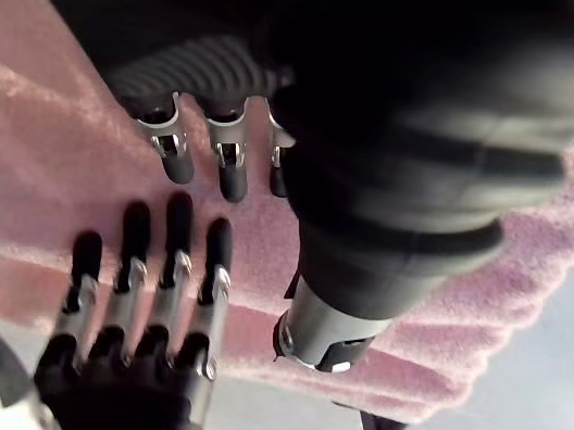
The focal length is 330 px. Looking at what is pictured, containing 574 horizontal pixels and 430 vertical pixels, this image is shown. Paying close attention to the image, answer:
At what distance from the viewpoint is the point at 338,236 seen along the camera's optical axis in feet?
0.24

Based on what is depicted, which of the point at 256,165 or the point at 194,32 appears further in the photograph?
the point at 256,165

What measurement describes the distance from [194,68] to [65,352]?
0.495 feet

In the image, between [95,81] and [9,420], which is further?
[95,81]

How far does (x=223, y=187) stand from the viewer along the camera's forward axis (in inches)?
6.66

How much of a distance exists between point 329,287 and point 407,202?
35mm

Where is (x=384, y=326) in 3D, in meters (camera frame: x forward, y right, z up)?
(0.101, 0.030, -0.035)

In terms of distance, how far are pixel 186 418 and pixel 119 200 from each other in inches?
4.92

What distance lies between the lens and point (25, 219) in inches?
8.09

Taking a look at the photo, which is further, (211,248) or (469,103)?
(211,248)

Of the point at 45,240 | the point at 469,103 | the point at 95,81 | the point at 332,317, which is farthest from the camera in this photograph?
the point at 45,240

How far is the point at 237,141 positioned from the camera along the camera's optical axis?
150 mm

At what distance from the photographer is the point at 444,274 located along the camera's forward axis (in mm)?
80

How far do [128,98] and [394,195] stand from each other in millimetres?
80

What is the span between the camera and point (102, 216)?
0.20 m

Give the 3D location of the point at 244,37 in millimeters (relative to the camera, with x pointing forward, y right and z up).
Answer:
(69, -9, 35)

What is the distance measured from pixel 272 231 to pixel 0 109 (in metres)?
0.16

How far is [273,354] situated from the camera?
182mm

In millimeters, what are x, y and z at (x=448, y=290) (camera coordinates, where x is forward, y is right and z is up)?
(183, 89, -42)

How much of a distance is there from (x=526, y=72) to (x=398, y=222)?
30 mm

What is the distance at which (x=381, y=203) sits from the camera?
0.07 meters

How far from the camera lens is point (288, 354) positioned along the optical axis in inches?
5.19

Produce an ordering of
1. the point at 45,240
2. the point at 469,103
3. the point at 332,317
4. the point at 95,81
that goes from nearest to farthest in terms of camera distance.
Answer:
the point at 469,103
the point at 332,317
the point at 95,81
the point at 45,240
